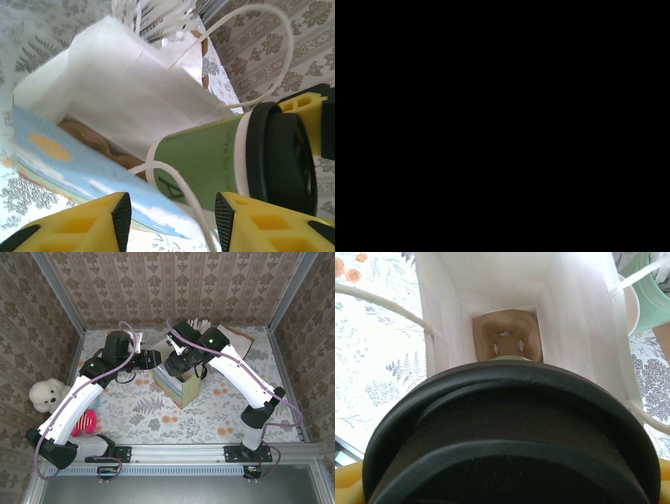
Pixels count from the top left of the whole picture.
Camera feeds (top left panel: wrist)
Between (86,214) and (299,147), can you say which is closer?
(86,214)

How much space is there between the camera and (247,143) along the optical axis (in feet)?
0.375

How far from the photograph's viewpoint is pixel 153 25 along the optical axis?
34.7 centimetres

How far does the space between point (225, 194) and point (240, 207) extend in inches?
0.46

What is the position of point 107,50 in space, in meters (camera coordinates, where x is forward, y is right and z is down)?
(0.198, -0.060, -0.073)

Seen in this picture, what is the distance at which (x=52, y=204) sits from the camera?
1.072 feet

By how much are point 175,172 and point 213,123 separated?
47 mm

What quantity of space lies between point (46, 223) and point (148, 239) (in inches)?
14.92

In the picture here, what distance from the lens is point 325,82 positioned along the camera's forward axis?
23.24 inches

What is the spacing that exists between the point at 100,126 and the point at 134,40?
0.623ft

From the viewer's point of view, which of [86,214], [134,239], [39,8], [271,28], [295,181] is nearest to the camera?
[86,214]

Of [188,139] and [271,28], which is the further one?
[271,28]

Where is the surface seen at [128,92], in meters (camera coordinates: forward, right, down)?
(0.252, -0.051, -0.041)

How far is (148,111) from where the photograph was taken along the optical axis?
272 mm

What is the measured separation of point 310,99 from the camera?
15.0 cm

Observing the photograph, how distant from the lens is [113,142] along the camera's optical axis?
1.206ft

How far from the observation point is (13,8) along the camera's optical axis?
39.5 centimetres
